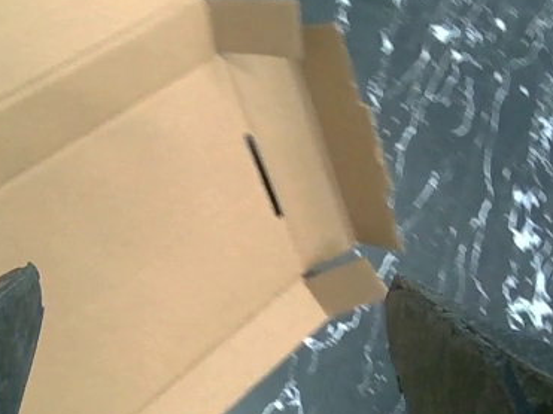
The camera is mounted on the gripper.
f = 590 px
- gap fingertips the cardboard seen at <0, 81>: 115 mm
